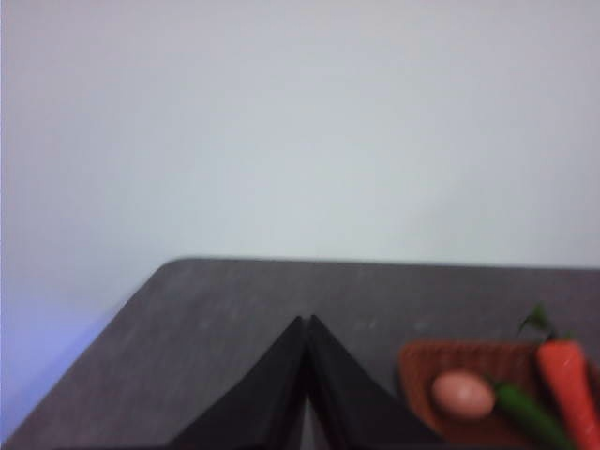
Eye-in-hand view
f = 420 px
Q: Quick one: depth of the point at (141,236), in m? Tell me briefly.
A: Roughly 0.783 meters from the viewpoint.
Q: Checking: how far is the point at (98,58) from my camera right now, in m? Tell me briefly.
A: Maybe 0.678 meters.
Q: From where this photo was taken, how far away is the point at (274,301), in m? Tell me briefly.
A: Around 0.669 meters.
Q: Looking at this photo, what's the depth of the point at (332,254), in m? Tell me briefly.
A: Approximately 0.784 meters.
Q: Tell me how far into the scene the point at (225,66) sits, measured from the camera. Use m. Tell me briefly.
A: Estimated at 0.679 meters.
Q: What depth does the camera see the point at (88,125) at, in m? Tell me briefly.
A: 0.715 meters, roughly.
